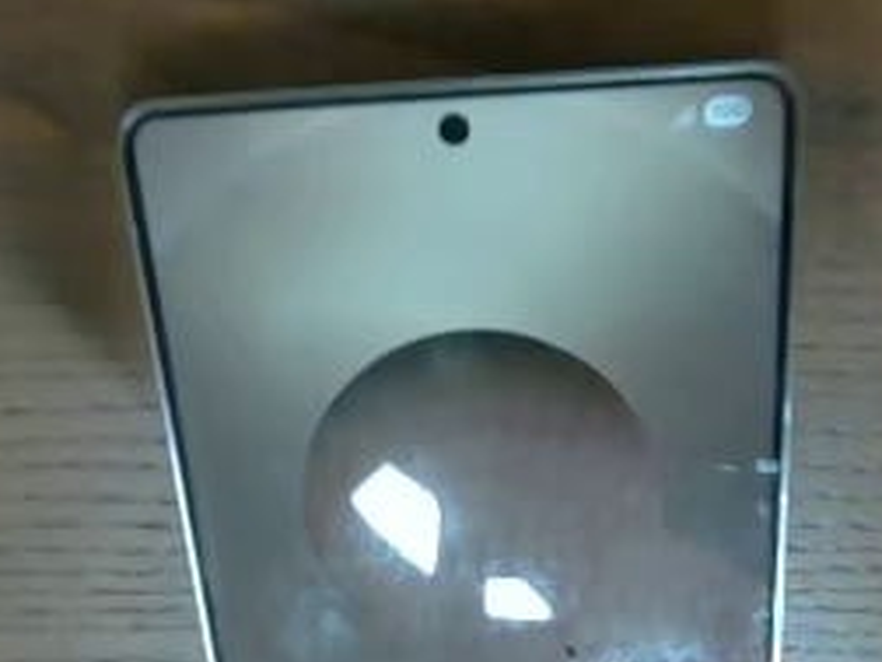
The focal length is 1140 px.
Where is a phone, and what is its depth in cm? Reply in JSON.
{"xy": [467, 260], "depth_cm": 13.5}
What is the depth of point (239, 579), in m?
0.152
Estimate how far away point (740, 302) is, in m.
0.134
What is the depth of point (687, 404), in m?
0.140
